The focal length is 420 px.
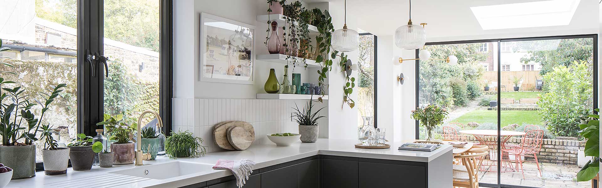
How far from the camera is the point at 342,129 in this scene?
164 inches

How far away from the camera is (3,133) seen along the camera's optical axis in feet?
5.71

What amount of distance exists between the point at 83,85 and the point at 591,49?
234 inches

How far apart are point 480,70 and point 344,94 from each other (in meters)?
2.99

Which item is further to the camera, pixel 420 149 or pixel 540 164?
pixel 540 164

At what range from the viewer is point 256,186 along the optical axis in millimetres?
2240

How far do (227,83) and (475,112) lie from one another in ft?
14.8

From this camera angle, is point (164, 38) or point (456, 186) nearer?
point (164, 38)

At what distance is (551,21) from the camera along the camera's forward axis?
16.5 ft

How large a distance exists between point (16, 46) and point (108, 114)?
0.55 m

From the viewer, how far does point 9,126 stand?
69.0 inches

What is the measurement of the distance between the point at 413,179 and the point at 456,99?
13.7 feet

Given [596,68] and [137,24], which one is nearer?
[137,24]

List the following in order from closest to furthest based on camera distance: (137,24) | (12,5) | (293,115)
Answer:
(12,5) → (137,24) → (293,115)

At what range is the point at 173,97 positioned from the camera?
2.70m

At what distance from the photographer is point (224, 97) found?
289 centimetres

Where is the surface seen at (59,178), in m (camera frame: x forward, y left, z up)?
(1.80, 1.03, -0.36)

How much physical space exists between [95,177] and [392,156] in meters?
1.62

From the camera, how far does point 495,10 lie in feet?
15.8

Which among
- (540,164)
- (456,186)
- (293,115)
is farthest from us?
(540,164)

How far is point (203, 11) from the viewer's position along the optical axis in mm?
2691

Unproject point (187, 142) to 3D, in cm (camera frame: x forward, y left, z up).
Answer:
(244, 65, -28)

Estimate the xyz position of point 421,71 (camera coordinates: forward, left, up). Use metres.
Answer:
(6.52, -1.85, 0.34)
